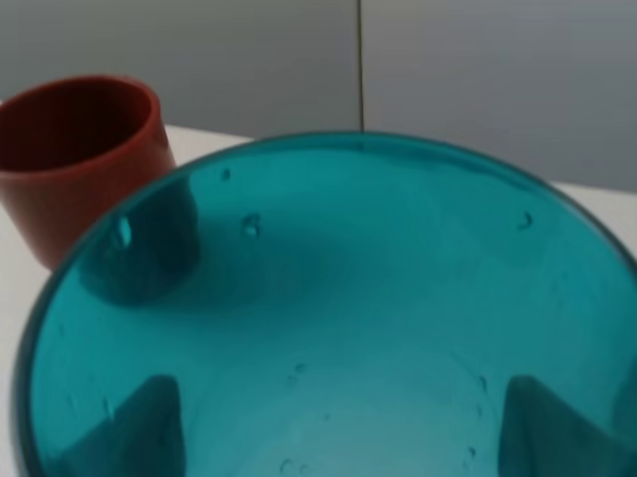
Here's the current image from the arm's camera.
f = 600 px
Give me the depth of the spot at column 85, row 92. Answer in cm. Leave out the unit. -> 27.9
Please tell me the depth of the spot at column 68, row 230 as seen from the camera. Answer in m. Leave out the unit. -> 0.244
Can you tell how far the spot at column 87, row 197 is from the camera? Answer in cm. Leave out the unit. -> 23.3
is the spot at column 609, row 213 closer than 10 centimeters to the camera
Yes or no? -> no
